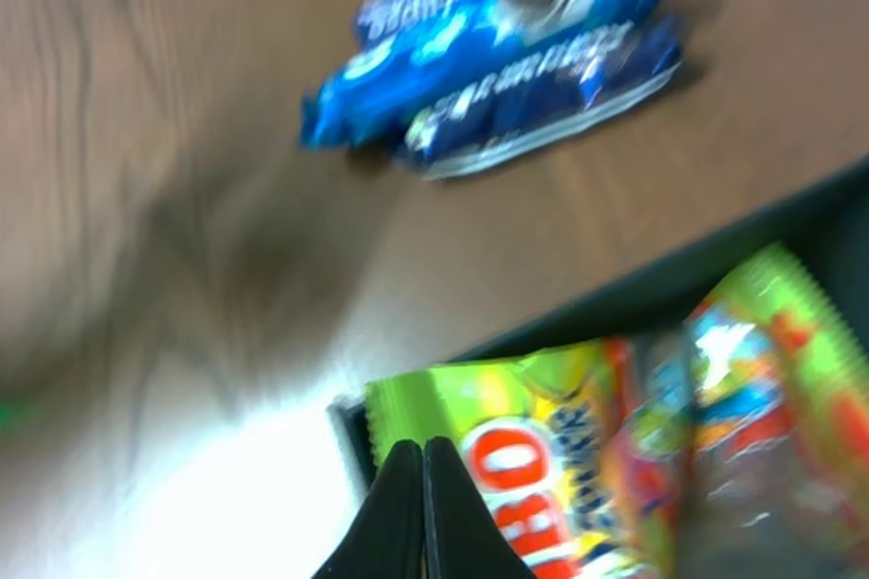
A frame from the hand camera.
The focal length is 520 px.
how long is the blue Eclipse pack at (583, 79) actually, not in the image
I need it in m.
~0.133 meters
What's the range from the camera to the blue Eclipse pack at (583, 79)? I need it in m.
~0.238 meters
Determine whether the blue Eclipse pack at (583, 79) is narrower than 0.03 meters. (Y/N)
N
